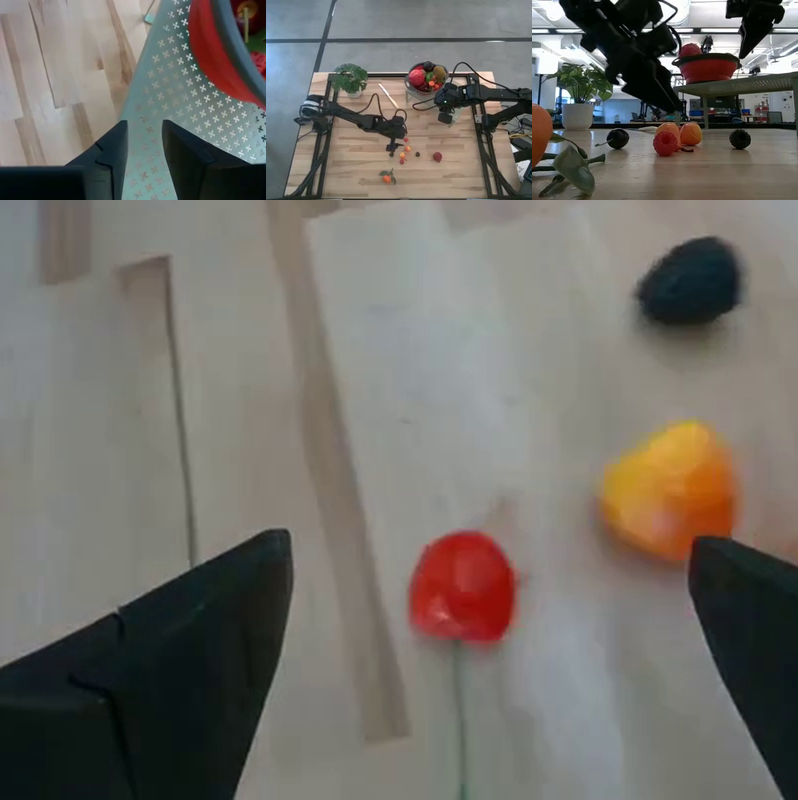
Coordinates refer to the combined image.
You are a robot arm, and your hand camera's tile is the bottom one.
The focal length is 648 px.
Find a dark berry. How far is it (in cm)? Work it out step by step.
Position in the image: (691, 285)
Edge pixels: (641, 311), (738, 262)
Size in the image = √((738 - 641)² + (311 - 262)²) = 109 px
Physical size ≈ 2.7 cm
Distance from the camera = focal length · physical size / size in the image = 648 · 2.7 / 109 = 16.1 cm
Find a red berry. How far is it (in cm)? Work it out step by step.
Position in the image: (462, 587)
Edge pixels: (455, 640), (473, 533)
Size in the image = √((473 - 455)² + (640 - 533)²) = 109 px
Physical size ≈ 2.3 cm
Distance from the camera = focal length · physical size / size in the image = 648 · 2.3 / 109 = 13.7 cm
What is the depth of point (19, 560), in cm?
16.7
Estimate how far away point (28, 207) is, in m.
0.217
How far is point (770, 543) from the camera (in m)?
0.154
